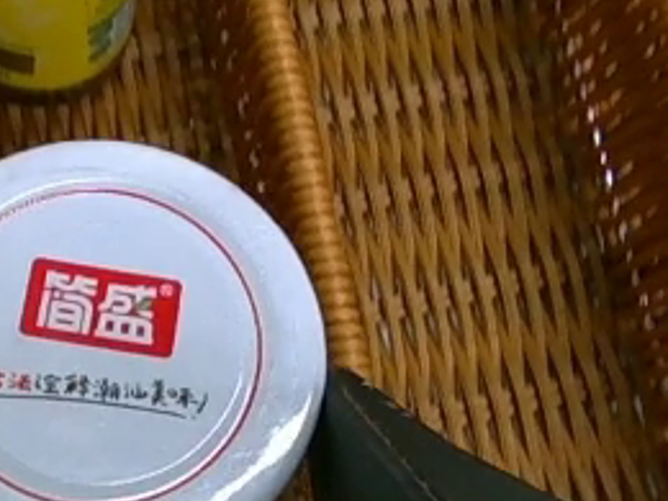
Query: Tell which is farther away: the point at 106,376 or the point at 386,360.
Result: point at 386,360
Query: How far does the camera sit from the point at 538,381 in metres? Roughly is fine. Leave out the unit.
Result: 0.25
Query: Give me the depth of the point at 396,304. Report lengths in metres. Roughly is fine. Leave out the unit.
Result: 0.24
Query: How far does the camera sit from the point at 466,170 in metres? Roughly is fine. Leave out the unit.
Result: 0.26
Query: Estimate depth: the point at 620,129. Report lengths in metres. Roughly is fine. Leave out the unit.
Result: 0.25
Query: Please report the distance between the lens and the point at 579,142. Report lengths in metres. Roughly is fine. Leave out the unit.
Result: 0.26
Query: The point at 579,142 to the point at 106,376, how far in metres? Roughly is fine. Leave out the unit.
Result: 0.17
